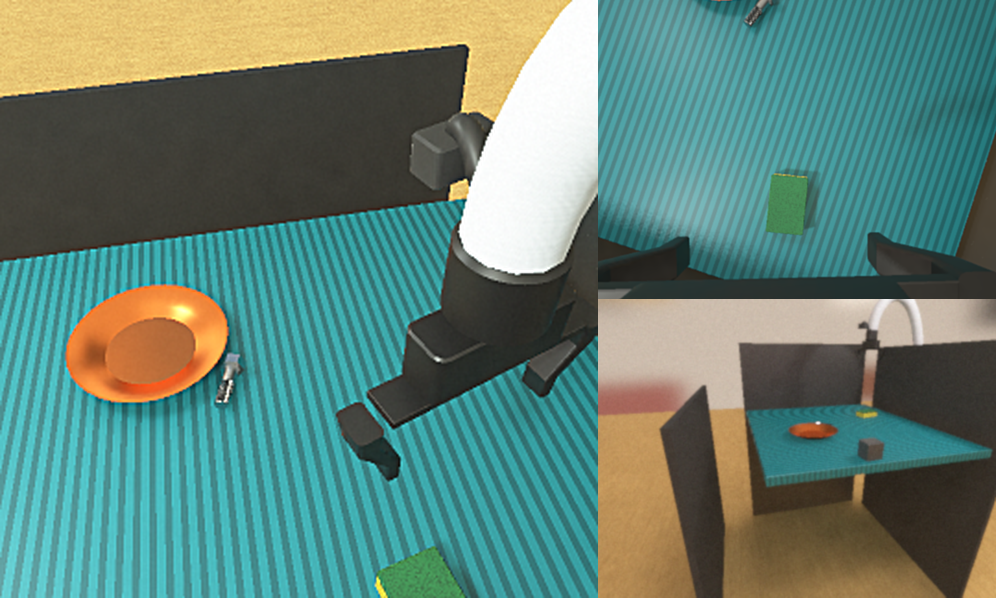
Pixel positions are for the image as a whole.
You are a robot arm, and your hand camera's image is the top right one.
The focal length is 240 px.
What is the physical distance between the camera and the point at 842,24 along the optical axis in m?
0.42

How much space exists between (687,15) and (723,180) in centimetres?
29.0

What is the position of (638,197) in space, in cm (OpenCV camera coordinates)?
(-26.9, 8.2, 40.3)

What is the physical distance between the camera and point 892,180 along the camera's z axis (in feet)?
1.33

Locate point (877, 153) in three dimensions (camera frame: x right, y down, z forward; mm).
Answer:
(140, 8, 407)

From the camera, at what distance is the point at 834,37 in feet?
1.38

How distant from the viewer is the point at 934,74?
1.363 ft

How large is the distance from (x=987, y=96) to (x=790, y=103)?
342 mm

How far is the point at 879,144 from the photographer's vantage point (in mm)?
408

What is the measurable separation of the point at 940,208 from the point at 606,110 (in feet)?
1.95

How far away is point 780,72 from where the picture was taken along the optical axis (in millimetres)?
416

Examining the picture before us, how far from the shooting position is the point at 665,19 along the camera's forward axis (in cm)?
42.2

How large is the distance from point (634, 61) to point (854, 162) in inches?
16.28

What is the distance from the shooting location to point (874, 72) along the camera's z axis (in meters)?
0.42

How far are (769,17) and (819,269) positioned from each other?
1.434ft

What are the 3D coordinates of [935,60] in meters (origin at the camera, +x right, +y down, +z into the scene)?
(0.241, -0.152, 0.417)

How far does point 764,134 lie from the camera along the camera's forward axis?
0.41 meters
